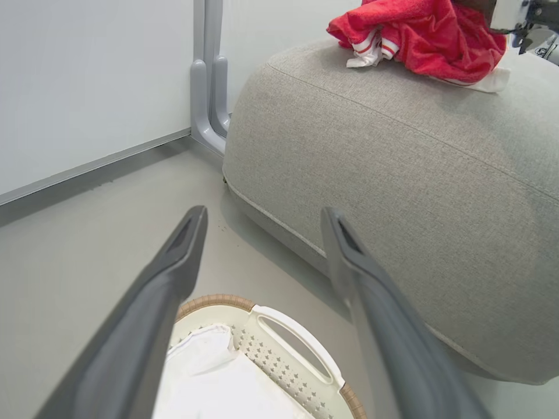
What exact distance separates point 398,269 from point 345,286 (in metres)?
0.318

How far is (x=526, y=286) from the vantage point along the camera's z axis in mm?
303

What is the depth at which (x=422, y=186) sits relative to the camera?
33.0cm

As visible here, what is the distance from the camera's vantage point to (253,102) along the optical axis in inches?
16.75

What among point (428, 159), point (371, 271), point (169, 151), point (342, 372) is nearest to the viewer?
point (371, 271)

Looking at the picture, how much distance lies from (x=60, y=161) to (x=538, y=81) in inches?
31.53

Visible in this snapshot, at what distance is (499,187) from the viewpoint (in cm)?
30.3

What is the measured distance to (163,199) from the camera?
62.5 cm

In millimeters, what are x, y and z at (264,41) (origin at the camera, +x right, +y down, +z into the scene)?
(-41, -459, 781)

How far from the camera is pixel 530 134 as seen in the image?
0.330m

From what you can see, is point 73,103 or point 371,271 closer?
point 371,271

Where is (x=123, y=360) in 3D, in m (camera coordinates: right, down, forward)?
(-0.033, 0.033, 0.056)

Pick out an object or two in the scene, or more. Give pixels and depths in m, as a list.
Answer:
- grey seat [435,192]: 0.326 m
- grey post [209,88]: 0.719 m
- basket [290,343]: 0.315 m

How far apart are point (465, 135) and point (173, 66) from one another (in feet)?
1.835

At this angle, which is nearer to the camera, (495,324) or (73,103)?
(495,324)

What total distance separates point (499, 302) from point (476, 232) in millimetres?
88

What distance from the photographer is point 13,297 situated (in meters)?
0.395

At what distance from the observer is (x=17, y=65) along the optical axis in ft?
1.258
